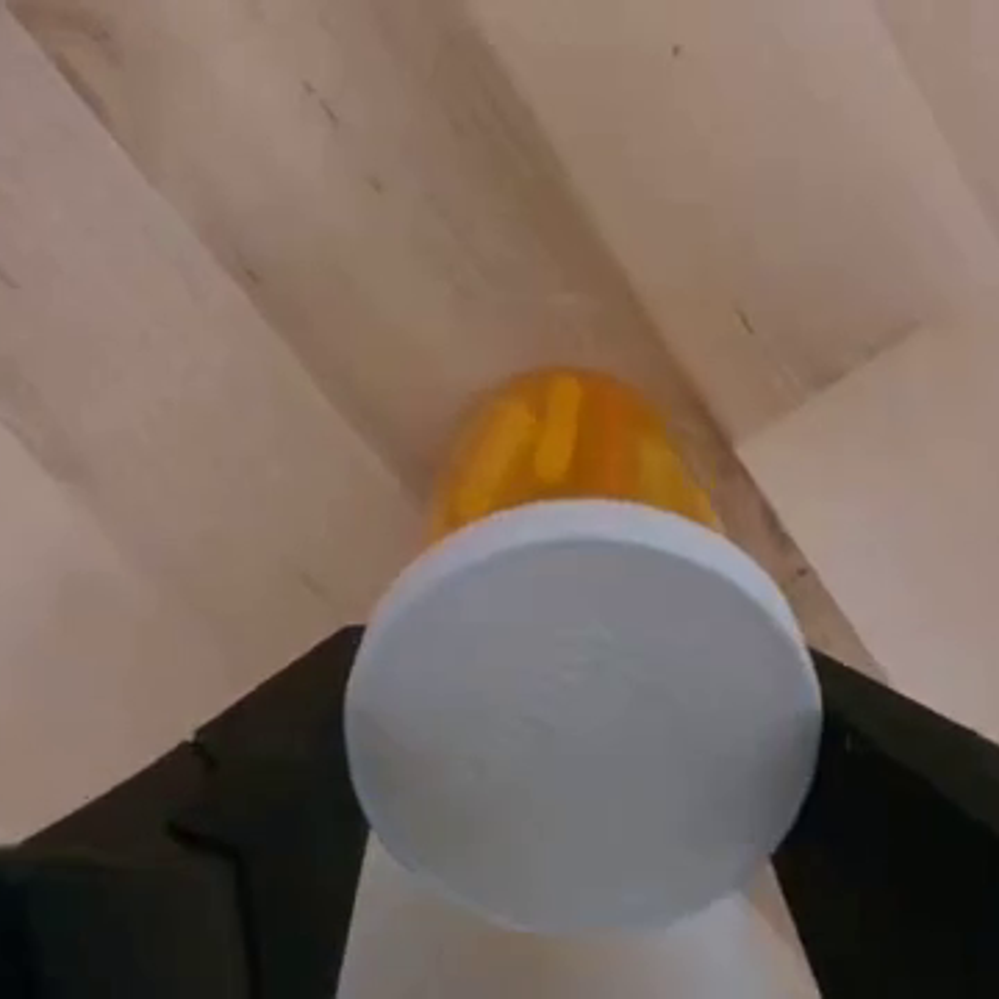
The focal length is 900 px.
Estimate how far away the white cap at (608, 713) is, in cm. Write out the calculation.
True size ≈ 4.1 cm
Endpoints: (348, 731), (816, 699)
Apparent size = √((816 - 348)² + (731 - 699)²) = 469 px
Depth = focal length × true size / apparent size = 900 × 4.1 / 469 = 7.9 cm
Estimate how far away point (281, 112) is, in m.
0.122
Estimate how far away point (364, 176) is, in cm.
12.4
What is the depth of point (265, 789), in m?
0.066
